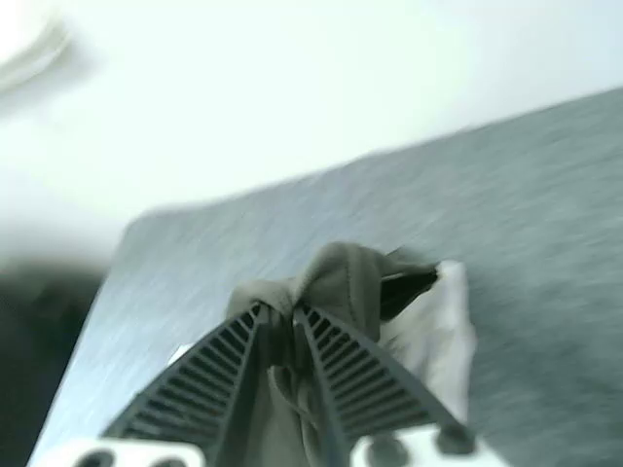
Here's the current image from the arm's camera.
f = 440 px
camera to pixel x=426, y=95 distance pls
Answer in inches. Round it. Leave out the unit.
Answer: 19
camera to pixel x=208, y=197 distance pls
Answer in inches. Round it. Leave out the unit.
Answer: 25
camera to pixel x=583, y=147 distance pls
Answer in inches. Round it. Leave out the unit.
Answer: 17
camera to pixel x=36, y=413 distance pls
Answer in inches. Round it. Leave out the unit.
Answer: 28
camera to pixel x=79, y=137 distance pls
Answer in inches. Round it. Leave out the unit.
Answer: 23
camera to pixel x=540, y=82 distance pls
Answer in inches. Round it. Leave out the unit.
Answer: 18
